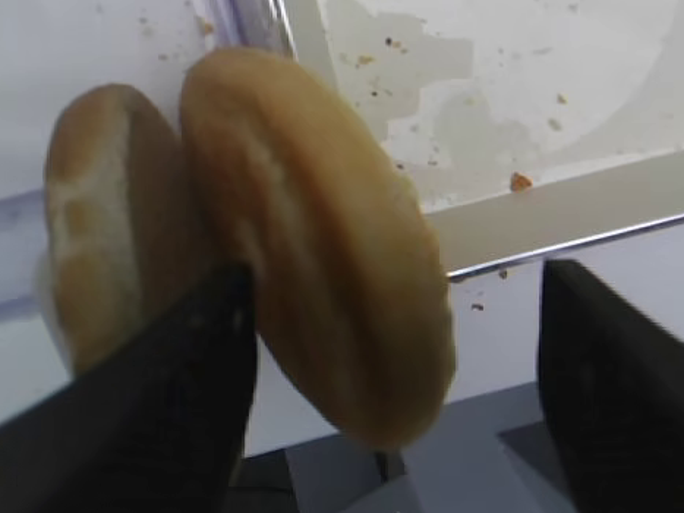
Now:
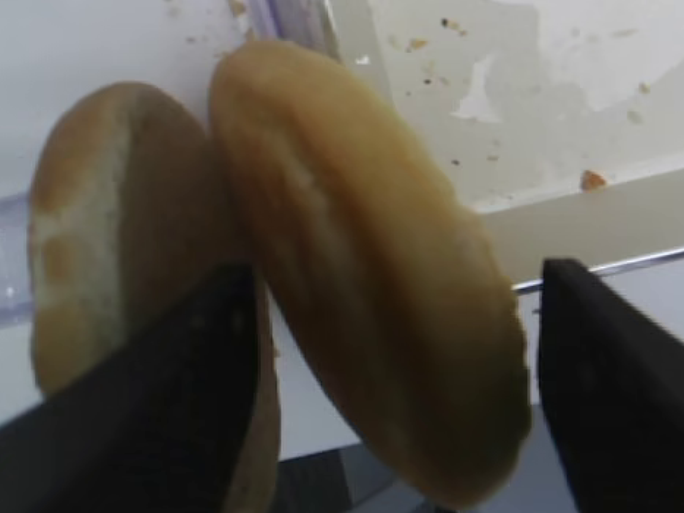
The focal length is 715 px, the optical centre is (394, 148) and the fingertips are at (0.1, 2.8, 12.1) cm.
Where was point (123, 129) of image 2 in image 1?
[123, 116]
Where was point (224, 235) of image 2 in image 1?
[195, 234]
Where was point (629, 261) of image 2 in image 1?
[551, 247]
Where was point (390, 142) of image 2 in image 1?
[337, 117]
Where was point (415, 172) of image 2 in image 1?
[357, 140]
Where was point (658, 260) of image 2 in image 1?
[575, 246]
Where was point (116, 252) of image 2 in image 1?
[127, 213]
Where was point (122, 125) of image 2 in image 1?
[121, 112]
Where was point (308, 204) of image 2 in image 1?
[266, 177]
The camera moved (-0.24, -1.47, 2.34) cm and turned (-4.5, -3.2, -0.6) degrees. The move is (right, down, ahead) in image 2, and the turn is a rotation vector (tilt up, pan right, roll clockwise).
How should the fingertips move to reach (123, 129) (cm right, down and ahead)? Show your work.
Match in image 1: (123, 116)
Lens distortion: small
Without the rotation = (123, 116) rotated by (4.5, 3.2, 0.6) degrees = (167, 58)
Disparity in y = 58 - 129 = -71 px
Pixels from centre = 58 - 148 = -90 px
Depth = (focal length * move down - pixels from centre * move ahead) / disparity = (715 * (-1.47) - (-90) * 2.34) / (-71) = (-1051.05 - (-210.6)) / (-71) = -840.45 / (-71) = 11.8 cm
Right of the camera = (x - centre x) * depth / focal length = (123 - 394) * 11.8 / 715 = -4.5 cm
Down from the camera = (y - centre y) * depth / focal length = (129 - 148) * 11.8 / 715 = -0.3 cm
From the fingertips = (right, down, depth) - fingertips = (-4.5, -0.3, 11.8) - (0.1, 2.8, 12.1) = (-4.6, -3.1, -0.3) cm
Is that point where the fingertips would close? no
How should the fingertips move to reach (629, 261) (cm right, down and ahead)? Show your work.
Match in image 1: (551, 247)
Lens distortion: small
Without the rotation = (551, 247) rotated by (4.5, 3.2, 0.6) degrees = (591, 193)
Disparity in y = 193 - 261 = -68 px
Pixels from centre = 193 - 148 = 45 px
Depth = (focal length * move down - pixels from centre * move ahead) / disparity = (715 * (-1.47) - 45 * 2.34) / (-68) = (-1051.05 - 105.3) / (-68) = -1156.35 / (-68) = 17.0 cm
Right of the camera = (x - centre x) * depth / focal length = (629 - 394) * 17.0 / 715 = 5.6 cm
Down from the camera = (y - centre y) * depth / focal length = (261 - 148) * 17.0 / 715 = 2.7 cm
From the fingertips = (right, down, depth) - fingertips = (5.6, 2.7, 17.0) - (0.1, 2.8, 12.1) = (5.5, -0.1, 4.9) cm
Is that point where the fingertips would close? no
